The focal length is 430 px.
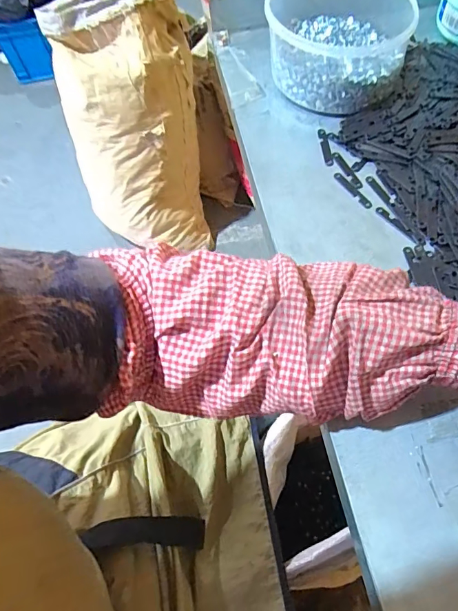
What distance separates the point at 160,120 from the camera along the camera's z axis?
119.0 centimetres

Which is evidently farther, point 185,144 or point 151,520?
point 185,144

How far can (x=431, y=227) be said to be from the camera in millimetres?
382

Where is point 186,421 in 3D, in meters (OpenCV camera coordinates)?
(-0.051, 0.151, 0.550)

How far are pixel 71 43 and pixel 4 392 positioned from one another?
3.484 ft

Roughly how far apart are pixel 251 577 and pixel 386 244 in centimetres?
38.2

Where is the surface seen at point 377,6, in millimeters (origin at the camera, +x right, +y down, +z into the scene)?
(172, -328, 523)

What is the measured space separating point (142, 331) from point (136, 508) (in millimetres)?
256

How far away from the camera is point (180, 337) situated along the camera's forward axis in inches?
11.20

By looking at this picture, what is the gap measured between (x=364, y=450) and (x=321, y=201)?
0.238 meters

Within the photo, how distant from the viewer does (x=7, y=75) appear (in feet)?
6.558

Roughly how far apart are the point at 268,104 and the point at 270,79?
0.030m

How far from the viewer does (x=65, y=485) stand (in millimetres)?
426

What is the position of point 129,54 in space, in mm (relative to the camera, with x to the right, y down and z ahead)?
(-201, -536, 1097)

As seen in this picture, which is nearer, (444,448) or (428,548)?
(428,548)

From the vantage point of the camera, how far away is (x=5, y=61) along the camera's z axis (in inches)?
80.81

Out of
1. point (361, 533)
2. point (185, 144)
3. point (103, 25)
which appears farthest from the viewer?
point (185, 144)

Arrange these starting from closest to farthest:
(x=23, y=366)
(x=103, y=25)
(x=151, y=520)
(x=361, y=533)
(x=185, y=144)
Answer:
(x=23, y=366) < (x=361, y=533) < (x=151, y=520) < (x=103, y=25) < (x=185, y=144)

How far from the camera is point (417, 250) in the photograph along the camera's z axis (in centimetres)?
37.3

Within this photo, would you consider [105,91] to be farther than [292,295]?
Yes

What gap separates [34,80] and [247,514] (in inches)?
76.37

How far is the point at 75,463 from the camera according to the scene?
18.06 inches

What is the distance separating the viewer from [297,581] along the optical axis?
50.5 cm
